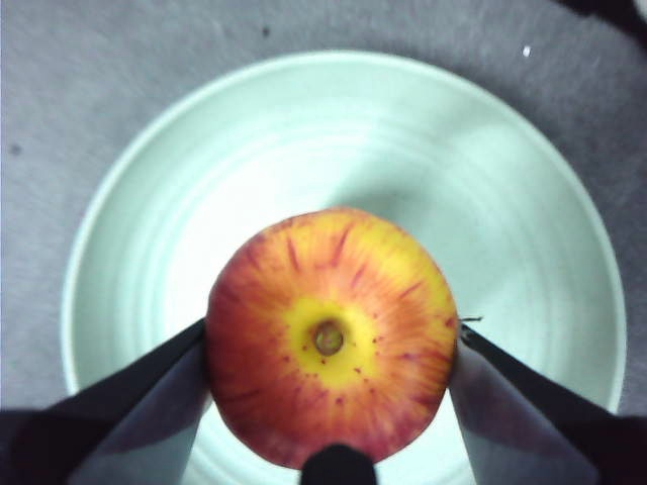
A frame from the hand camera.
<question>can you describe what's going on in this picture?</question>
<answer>a gripper is holding a red and yellow apple over a pale green plate. the plate sits on a speckled grey surface, and there's nothing else on it that i can see.</answer>
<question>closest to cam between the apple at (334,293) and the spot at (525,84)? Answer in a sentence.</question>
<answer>Of the apple at (334,293) and the spot at (525,84), the shallower in depth is the apple at (334,293).</answer>
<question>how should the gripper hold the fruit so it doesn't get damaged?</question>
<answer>gently, to avoid bruising it</answer>
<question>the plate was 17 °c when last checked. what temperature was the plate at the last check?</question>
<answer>17 °c</answer>
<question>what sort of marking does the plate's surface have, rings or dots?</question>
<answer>rings</answer>
